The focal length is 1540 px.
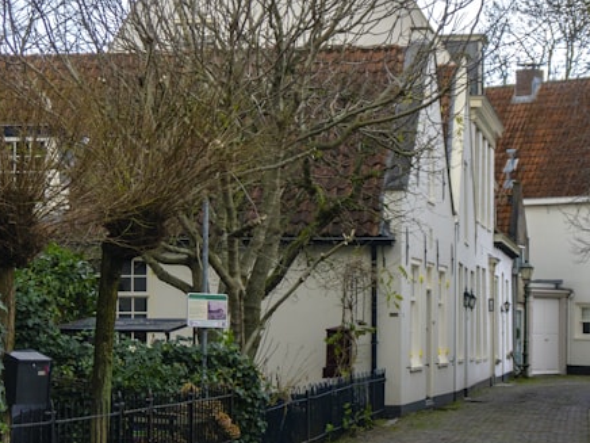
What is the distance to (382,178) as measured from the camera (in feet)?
85.9

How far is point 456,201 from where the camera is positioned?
1427 inches

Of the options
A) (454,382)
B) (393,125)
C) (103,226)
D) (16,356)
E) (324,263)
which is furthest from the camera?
(454,382)

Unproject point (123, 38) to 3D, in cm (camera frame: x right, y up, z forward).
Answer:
(-211, 225, 1909)

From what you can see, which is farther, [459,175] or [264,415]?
[459,175]

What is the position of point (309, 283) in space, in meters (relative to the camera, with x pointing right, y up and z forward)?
(0.26, -1.15, 28.42)

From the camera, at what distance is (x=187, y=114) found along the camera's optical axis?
1440cm

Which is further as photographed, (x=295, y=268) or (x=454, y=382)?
(x=454, y=382)

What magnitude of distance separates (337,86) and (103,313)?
760 centimetres

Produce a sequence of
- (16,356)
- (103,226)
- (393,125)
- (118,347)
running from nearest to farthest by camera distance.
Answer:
(16,356)
(103,226)
(118,347)
(393,125)

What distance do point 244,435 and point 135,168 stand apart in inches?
177

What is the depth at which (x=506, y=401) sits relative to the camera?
35.9 m

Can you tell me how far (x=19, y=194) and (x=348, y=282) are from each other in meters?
13.5

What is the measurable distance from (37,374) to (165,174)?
3102 mm

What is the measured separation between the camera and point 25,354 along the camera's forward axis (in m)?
11.2

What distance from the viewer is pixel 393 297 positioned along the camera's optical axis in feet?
89.4

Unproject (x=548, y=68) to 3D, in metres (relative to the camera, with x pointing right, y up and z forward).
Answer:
(5.67, 3.41, 34.62)

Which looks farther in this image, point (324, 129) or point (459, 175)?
point (459, 175)

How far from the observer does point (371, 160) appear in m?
27.2

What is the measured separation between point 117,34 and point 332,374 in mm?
10582

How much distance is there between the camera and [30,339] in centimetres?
1986

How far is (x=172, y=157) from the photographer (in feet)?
45.4

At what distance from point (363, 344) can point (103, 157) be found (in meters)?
14.9
